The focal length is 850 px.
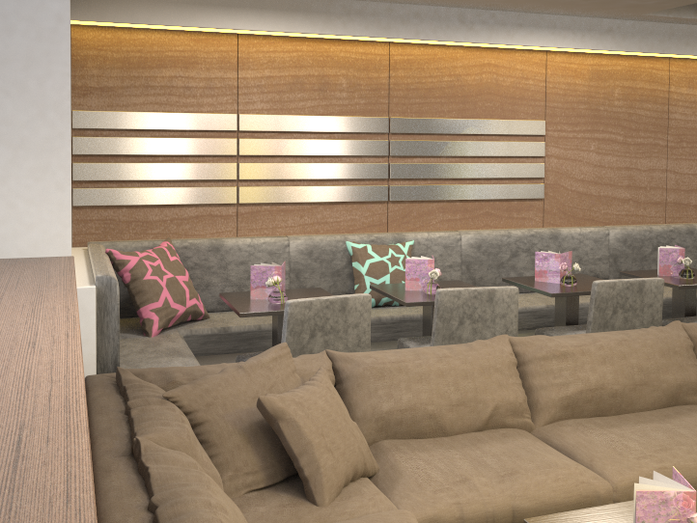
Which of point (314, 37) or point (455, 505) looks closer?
point (455, 505)

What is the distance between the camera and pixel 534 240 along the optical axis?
17.2 ft

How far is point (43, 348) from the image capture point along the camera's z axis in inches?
63.7

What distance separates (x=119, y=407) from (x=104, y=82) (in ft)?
8.17

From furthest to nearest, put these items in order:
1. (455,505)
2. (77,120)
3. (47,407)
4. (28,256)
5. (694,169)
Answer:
1. (694,169)
2. (77,120)
3. (28,256)
4. (455,505)
5. (47,407)

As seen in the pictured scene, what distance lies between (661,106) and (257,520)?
440 centimetres

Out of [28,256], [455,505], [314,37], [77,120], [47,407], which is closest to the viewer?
[47,407]

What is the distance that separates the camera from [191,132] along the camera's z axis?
469cm

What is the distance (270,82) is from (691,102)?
2950 mm

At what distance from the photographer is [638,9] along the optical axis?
4.79 metres

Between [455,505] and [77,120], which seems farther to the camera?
[77,120]

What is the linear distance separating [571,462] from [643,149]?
3.46 meters

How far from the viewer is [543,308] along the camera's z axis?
16.0ft

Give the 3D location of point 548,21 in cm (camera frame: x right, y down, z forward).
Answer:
(123, -147, 507)

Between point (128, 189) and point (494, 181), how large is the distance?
2205 millimetres

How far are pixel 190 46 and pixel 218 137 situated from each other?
1.69 ft

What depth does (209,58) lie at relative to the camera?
465 cm

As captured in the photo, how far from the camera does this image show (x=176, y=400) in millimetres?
2499

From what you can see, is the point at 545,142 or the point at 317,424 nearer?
the point at 317,424

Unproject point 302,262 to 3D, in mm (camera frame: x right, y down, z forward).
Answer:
(-254, 5, 4798)

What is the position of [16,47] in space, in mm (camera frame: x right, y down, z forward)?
(-1234, -797, 3181)

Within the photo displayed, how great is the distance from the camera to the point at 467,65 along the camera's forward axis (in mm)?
5138

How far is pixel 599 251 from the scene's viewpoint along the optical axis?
213 inches
